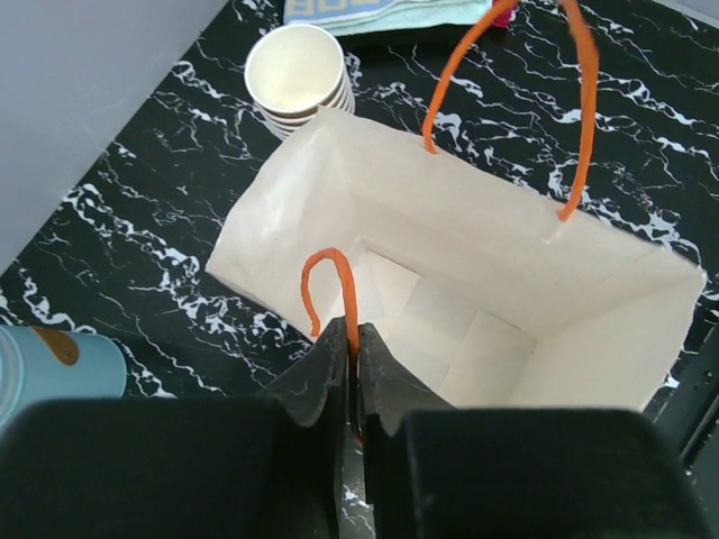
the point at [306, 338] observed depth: 484 millimetres.
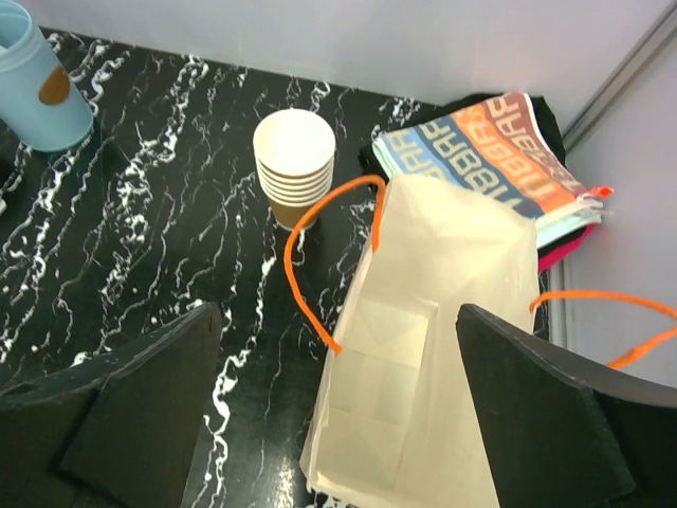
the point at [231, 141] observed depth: 630 millimetres.
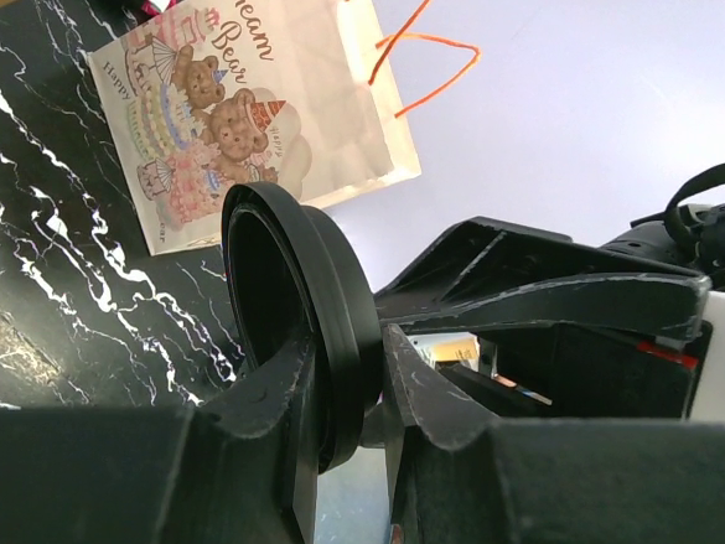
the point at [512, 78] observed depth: 693 millimetres.
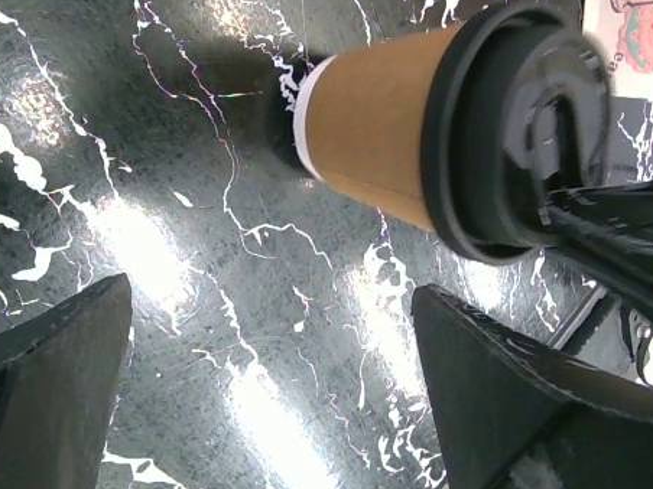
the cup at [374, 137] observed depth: 195 millimetres.
